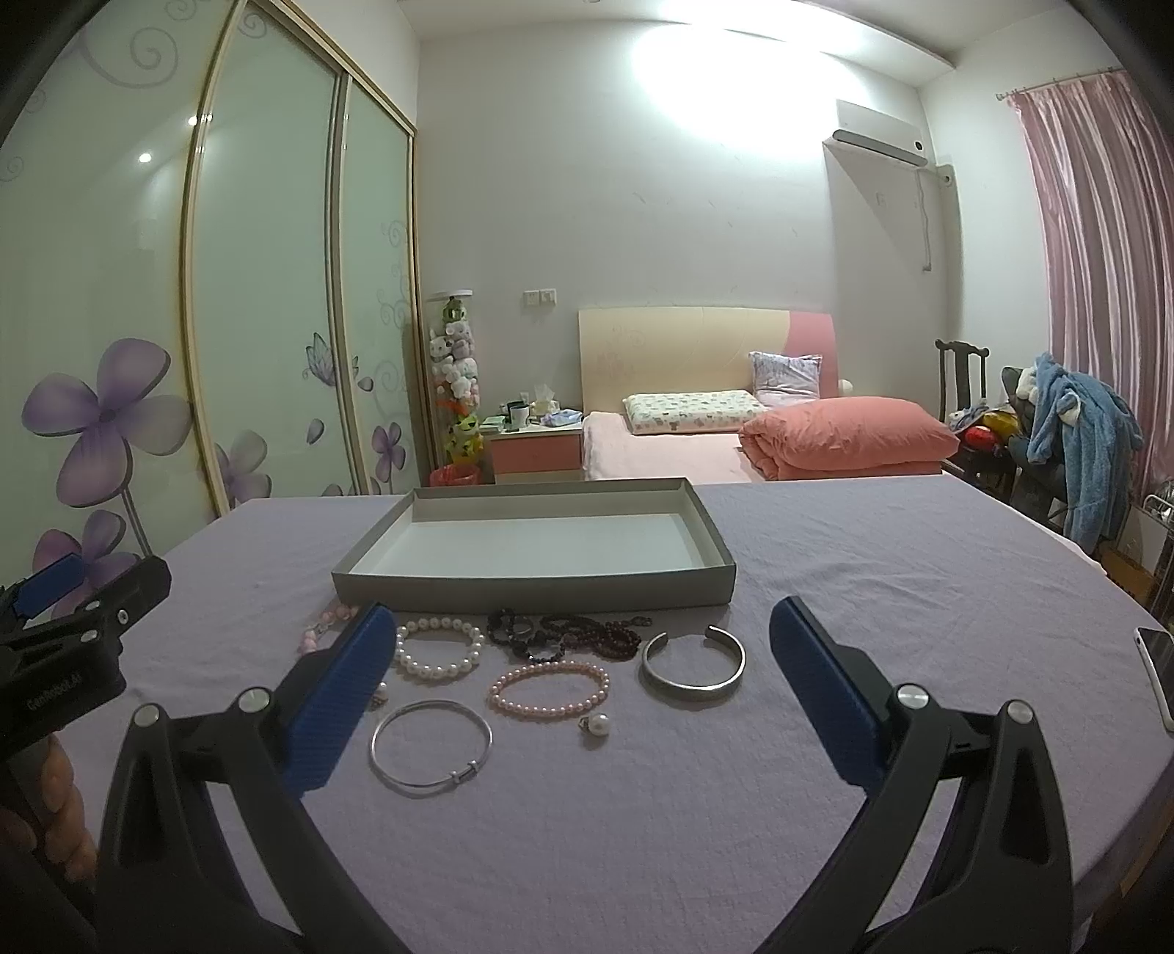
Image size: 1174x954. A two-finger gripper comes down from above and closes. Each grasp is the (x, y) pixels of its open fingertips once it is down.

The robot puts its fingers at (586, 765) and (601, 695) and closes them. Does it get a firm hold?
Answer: Yes

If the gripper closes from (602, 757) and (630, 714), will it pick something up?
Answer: No

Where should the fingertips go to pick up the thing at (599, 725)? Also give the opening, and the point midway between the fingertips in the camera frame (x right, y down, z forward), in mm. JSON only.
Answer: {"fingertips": [[586, 748], [599, 709]], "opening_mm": 30, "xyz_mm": [4, 137, 221]}

